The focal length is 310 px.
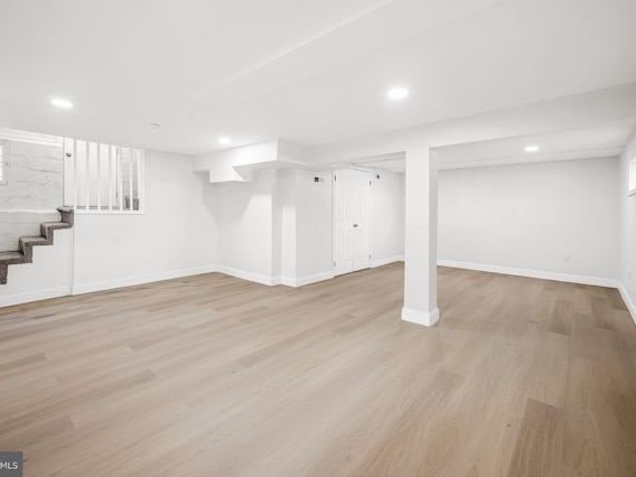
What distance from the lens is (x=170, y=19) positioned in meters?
1.66

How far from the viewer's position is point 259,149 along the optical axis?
177 inches

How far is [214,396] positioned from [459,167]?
643cm

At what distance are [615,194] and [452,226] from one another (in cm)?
260

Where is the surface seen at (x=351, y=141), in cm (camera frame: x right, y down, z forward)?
(44, -131, 416)

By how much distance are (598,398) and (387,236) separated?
5585mm

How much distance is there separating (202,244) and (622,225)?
7.08 metres

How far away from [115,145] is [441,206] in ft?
21.5

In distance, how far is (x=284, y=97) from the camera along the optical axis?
274cm

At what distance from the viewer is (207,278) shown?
5684 millimetres

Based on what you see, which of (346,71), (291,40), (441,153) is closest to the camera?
(291,40)

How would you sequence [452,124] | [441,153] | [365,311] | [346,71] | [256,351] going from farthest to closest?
1. [441,153]
2. [365,311]
3. [452,124]
4. [256,351]
5. [346,71]

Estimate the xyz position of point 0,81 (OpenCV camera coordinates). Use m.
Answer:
(-2.61, -1.29, 2.38)

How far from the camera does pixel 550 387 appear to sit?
229 cm

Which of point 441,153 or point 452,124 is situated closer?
point 452,124

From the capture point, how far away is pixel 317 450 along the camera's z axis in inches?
63.5

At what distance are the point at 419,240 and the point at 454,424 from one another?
79.3 inches

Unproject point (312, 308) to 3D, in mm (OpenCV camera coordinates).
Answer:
(-75, 920, 4013)

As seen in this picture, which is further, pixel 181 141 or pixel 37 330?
pixel 181 141

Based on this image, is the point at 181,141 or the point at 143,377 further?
the point at 181,141

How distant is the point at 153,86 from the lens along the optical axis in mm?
2537

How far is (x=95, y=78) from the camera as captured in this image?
2.38m

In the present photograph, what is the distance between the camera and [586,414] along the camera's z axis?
1.99 m
